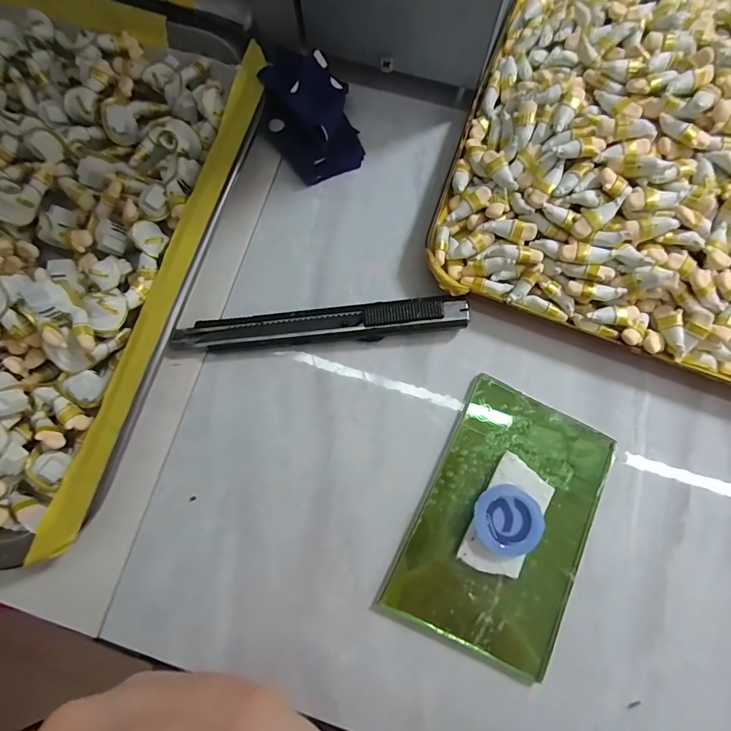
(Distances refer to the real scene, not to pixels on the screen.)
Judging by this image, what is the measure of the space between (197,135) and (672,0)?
0.24 metres

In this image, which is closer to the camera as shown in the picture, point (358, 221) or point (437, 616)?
point (437, 616)

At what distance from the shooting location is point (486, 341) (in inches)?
7.45

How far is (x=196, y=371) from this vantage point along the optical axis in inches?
7.48

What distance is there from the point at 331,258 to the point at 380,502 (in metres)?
0.12

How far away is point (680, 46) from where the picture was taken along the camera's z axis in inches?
6.72

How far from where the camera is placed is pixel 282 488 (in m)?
0.18

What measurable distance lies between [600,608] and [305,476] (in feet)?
0.44

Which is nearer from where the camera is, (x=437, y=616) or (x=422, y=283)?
(x=437, y=616)

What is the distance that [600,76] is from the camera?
174mm

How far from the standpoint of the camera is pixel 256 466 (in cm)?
18.1

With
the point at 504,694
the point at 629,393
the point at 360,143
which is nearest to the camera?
the point at 504,694

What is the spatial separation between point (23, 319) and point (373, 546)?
0.17 metres

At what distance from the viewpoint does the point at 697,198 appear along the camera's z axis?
0.17 metres

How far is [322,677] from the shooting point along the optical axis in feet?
0.55

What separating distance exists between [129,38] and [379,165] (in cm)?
14.0

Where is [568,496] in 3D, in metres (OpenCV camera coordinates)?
(0.086, 0.055, 0.172)

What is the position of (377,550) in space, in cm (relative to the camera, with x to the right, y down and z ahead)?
(0.5, 7.9, 17.4)

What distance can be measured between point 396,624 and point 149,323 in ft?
0.54

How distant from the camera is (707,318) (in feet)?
0.55

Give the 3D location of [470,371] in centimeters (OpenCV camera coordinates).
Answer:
(4.8, 0.3, 18.7)

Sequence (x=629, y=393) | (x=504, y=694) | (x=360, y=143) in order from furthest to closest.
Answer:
(x=360, y=143), (x=629, y=393), (x=504, y=694)

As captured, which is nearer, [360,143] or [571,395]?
[571,395]
